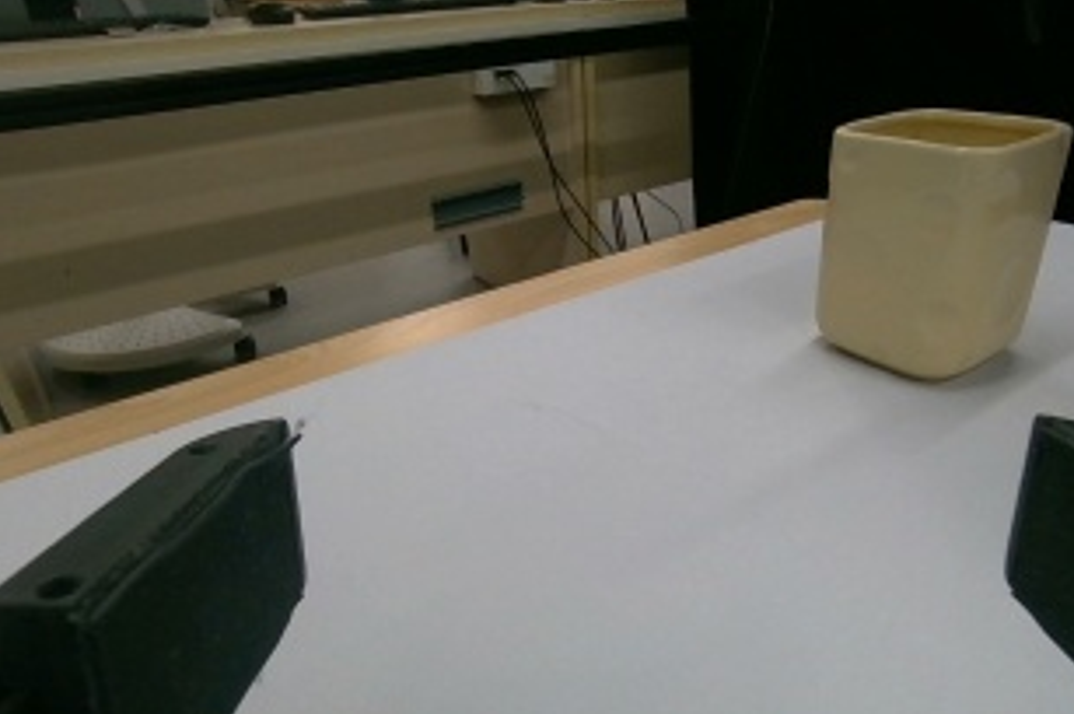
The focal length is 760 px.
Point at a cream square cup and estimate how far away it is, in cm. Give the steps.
Position in the image: (942, 176)
Endpoints: (823, 231), (1039, 253)
Size in pixels = √((1039 - 823)² + (253 - 231)²) = 217 px
Real size ≈ 9.6 cm
Depth = focal length · real size / size in pixels = 760 · 9.6 / 217 = 33.6 cm
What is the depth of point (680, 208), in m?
2.011
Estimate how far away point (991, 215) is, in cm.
31.4
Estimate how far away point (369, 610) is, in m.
0.251
